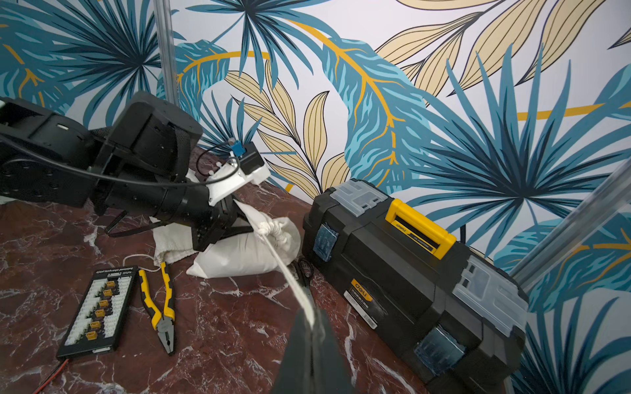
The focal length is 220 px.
Operator: Pixel (250, 328) is it farther from camera than pixel (48, 208)?
Robot: nope
Operator: From where this photo was taken, how far away is pixel (233, 221), in centimetres? No need to be exact.
Robot: About 31 cm.
Operator: Next, the distance between pixel (426, 347) and pixel (435, 138). (Unit: centimetres) No need to be exact.
Robot: About 43 cm, straight-line.
Operator: Give the depth of pixel (114, 29) relative to the camera. (Unit: centimetres) No need to be exact.
Robot: Approximately 62 cm.
Operator: What's the 3D distance pixel (250, 328) to pixel (104, 196), in centimetres? No need to be exact.
Robot: About 32 cm, straight-line.
